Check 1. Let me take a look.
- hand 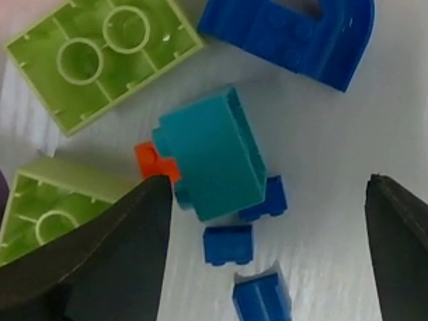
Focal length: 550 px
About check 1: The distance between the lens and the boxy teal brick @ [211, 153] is 15 cm.
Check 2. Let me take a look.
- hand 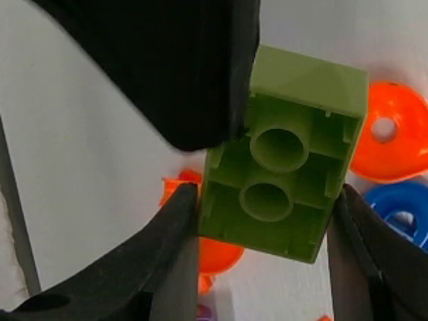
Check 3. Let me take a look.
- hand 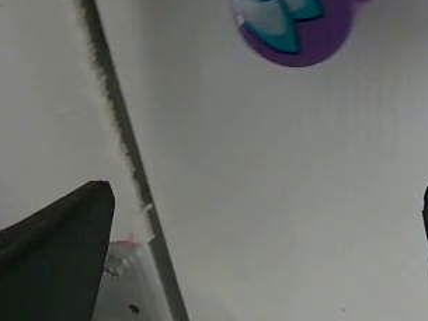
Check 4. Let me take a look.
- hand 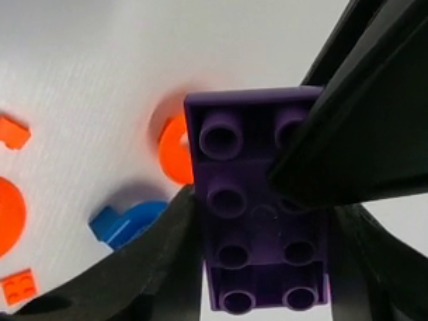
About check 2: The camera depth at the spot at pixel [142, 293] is 8 cm.
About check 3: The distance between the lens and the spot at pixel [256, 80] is 22 cm.
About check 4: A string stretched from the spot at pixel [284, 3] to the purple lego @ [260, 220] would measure 22 cm.
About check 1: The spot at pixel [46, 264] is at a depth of 9 cm.
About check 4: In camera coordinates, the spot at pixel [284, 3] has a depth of 32 cm.
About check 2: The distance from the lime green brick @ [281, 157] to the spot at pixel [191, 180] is 17 cm.
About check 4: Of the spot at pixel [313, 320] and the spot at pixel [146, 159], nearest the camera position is the spot at pixel [146, 159].
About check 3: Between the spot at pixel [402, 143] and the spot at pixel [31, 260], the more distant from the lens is the spot at pixel [402, 143].
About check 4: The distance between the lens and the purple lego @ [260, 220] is 13 cm.
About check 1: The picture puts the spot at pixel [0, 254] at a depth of 17 cm.
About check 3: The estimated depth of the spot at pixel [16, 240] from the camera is 11 cm.
